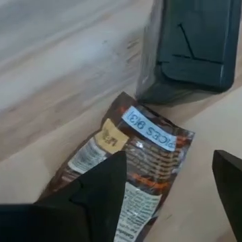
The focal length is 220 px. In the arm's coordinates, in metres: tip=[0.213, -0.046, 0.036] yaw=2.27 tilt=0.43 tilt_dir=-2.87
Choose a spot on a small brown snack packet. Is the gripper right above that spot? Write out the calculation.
Small brown snack packet: pixel (150, 156)
Going straight down, the gripper lands at: (164, 156)
Gap right in the image ≈ -0.008 m
Gap up in the image ≈ 0.000 m
Image right, in the arm's axes = (cos(yaw), sin(yaw)) = (cos(2.27), sin(2.27)) = (-0.644, 0.765)
Image up, in the arm's axes = (-sin(yaw), cos(yaw)) = (-0.765, -0.644)
Move = gap right × image right + gap up × image up = -0.008 × (-0.644, 0.765) + 0.000 × (-0.765, -0.644) = (0.005, -0.006) m
Goal = tip + move = (0.213, -0.046) + (0.005, -0.006) = (0.218, -0.052) m
Distance to move = √(0.005² + (-0.006)²) = 0.008 m
Lined up (within 0.02 m)? 0.008 < 0.02, so yes
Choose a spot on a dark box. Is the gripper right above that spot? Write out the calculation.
Dark box: pixel (189, 44)
Going straight down, the gripper lands at: (164, 156)
Gap right in the image ≈ -0.005 m (measured in the arm's xy plane; from this camera angle, the point appears right of the landing spot)
Gap up in the image ≈ 0.044 m
Image right, in the arm's axes = (cos(yaw), sin(yaw)) = (cos(2.27), sin(2.27)) = (-0.644, 0.765)
Image up, in the arm's axes = (-sin(yaw), cos(yaw)) = (-0.765, -0.644)
Move = gap right × image right + gap up × image up = -0.005 × (-0.644, 0.765) + 0.044 × (-0.765, -0.644) = (-0.030, -0.032) m
Goal = tip + move = (0.213, -0.046) + (-0.030, -0.032) = (0.183, -0.078) m
Distance to move = √((-0.030)² + (-0.032)²) = 0.044 m
Lined up (within 0.02 m)? 0.044 ≥ 0.02, so no
